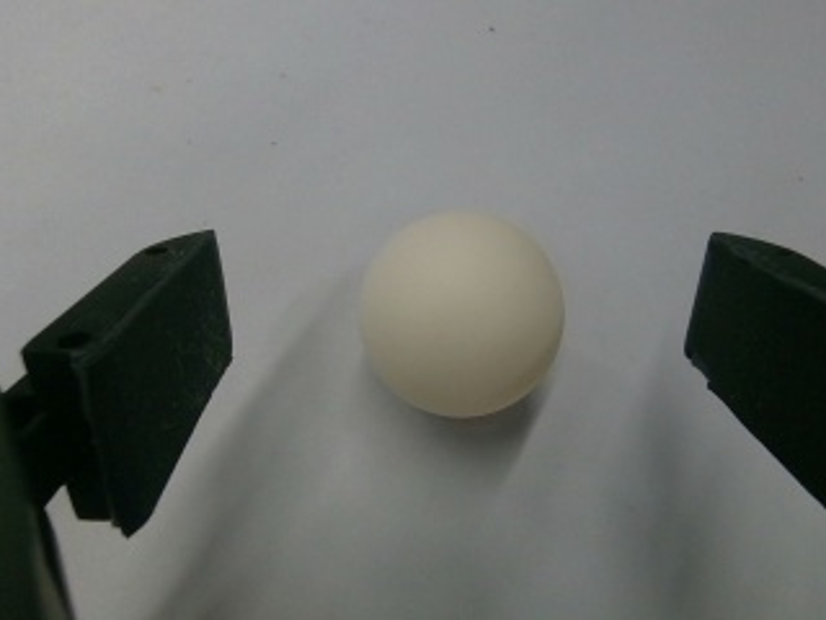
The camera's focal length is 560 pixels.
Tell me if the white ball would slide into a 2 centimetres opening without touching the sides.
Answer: no
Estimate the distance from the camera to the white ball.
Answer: 9.4 centimetres
